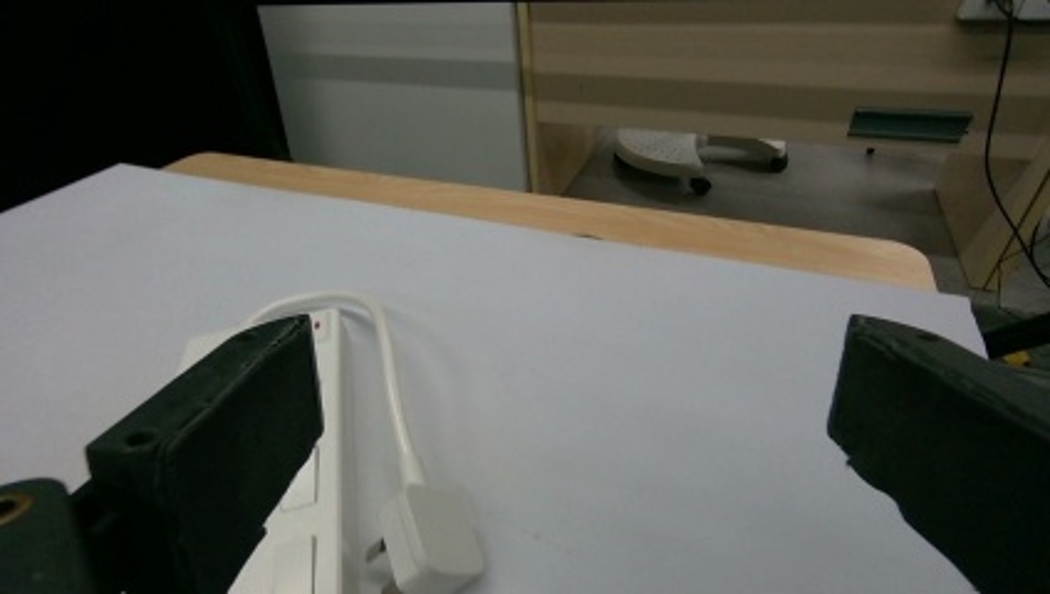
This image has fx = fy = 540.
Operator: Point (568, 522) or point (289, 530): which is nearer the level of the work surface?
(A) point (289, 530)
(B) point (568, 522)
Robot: (B)
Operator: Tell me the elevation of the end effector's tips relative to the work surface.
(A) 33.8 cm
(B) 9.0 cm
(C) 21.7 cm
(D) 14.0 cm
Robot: (D)
